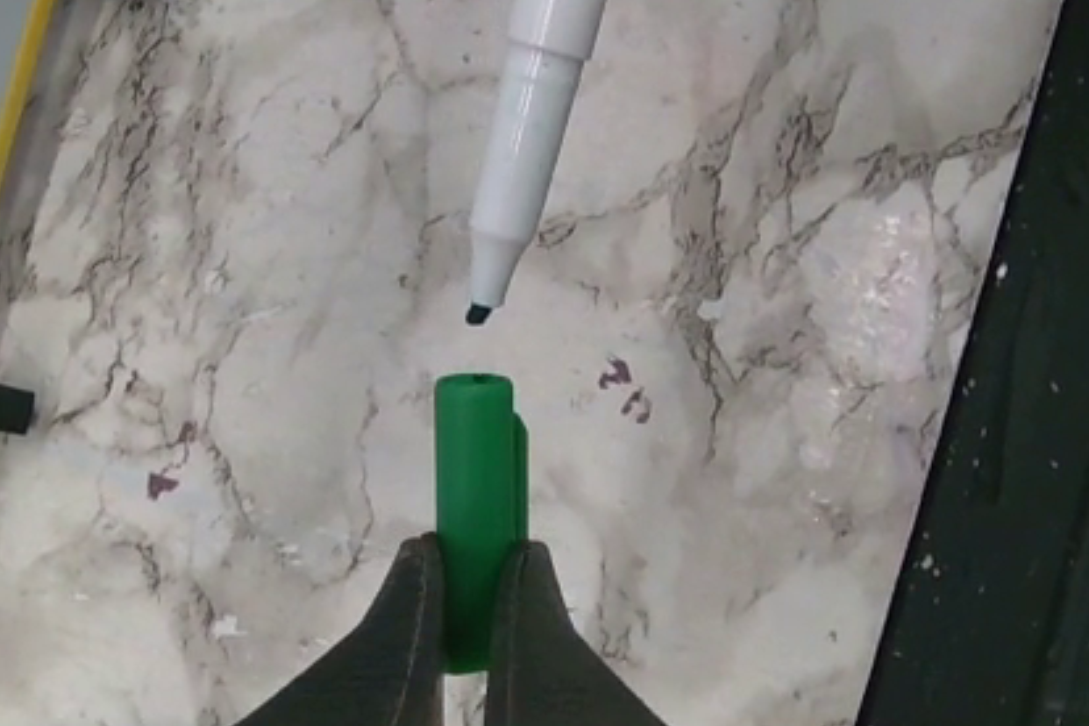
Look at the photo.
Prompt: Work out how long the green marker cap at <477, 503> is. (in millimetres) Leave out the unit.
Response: 40

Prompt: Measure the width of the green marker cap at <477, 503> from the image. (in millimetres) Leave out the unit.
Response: 12

